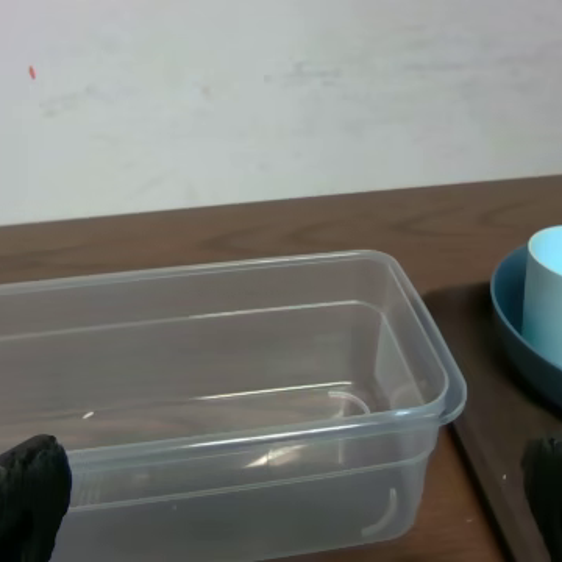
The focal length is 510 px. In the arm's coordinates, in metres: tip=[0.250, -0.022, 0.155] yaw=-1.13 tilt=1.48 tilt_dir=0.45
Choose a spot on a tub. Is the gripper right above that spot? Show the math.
Tub: pixel (116, 389)
Where the gripper would land: below the picture
Error right in the picture ≈ -0.120 m
Error up in the picture ≈ 0.179 m
Picture right, in the arm's axes = (cos(yaw), sin(yaw)) = (cos(-1.13), sin(-1.13)) = (0.427, -0.904)
Picture up, in the arm's axes = (-sin(yaw), cos(yaw)) = (0.904, 0.427)
Move = error right * picture right + error up * picture up = -0.120 * (0.427, -0.904) + 0.179 * (0.904, 0.427) = (0.111, 0.185) m
New position = tip + move = (0.250, -0.022) + (0.111, 0.185) = (0.361, 0.163) m
Length of the move = sqrt(0.111^2 + 0.185^2) = 0.216 m
Lined up (within 0.02 m)? 0.216 >= 0.02, so no
